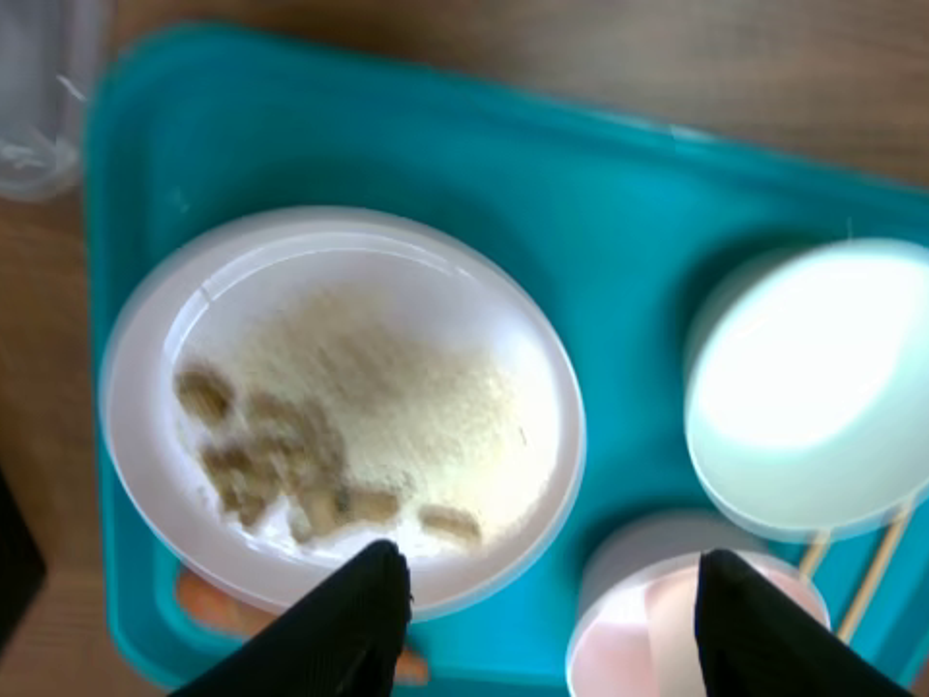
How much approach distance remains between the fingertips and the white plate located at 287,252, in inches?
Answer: 6.1 inches
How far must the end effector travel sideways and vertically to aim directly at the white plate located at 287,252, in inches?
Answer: 3.9 inches to the left, 0.1 inches up
